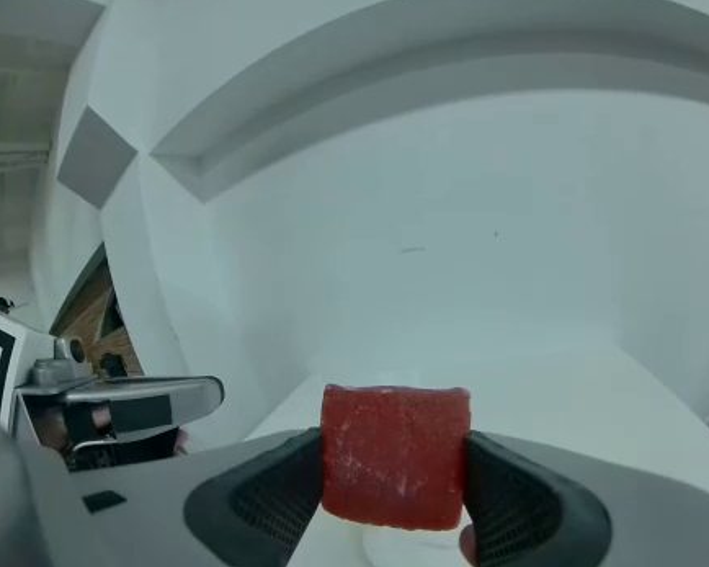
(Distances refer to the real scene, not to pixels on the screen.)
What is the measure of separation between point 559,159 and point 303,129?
552 mm

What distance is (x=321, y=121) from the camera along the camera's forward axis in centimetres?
52.4

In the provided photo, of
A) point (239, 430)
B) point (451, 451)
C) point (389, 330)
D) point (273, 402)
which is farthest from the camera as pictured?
point (273, 402)

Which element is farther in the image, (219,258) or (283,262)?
(219,258)

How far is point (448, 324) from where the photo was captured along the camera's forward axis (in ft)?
1.625

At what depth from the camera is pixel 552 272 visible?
0.390 metres

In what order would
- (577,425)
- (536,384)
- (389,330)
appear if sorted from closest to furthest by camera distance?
(577,425) < (536,384) < (389,330)

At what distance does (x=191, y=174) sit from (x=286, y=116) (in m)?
0.351

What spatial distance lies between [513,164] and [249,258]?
0.667 meters

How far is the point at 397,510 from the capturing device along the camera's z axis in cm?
8.1

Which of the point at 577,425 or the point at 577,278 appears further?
the point at 577,278

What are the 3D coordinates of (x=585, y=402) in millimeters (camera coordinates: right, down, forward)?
(361, 188, 259)

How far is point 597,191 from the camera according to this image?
326 millimetres

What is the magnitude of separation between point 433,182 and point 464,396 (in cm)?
45.4

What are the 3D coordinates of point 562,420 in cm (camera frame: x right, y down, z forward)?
(30.4, 20.4, 25.2)

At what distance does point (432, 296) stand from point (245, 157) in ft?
1.942

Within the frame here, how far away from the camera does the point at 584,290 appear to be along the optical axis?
0.366 meters

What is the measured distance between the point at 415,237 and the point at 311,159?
30.1 centimetres

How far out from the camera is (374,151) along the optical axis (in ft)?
1.607

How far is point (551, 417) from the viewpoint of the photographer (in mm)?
268

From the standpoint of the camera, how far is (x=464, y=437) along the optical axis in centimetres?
8.5

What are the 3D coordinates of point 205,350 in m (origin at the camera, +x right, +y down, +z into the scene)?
(-0.425, 0.178, 0.649)

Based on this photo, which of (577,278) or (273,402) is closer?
(577,278)
